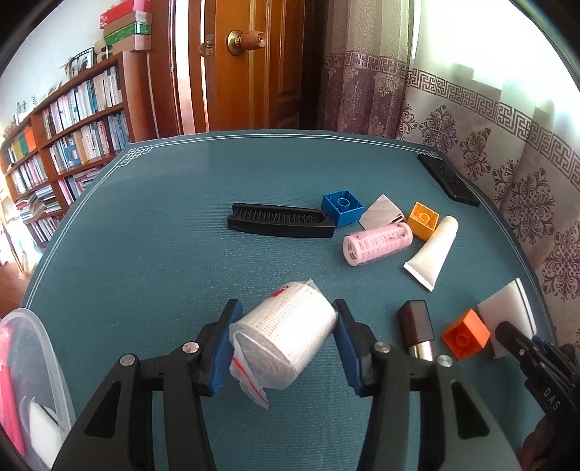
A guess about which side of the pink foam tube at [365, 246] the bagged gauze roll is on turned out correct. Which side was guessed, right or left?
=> Left.
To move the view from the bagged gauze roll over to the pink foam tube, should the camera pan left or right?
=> Right.
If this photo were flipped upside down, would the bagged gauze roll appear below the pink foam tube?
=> No.
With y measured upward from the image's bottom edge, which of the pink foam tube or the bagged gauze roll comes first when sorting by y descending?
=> The pink foam tube.
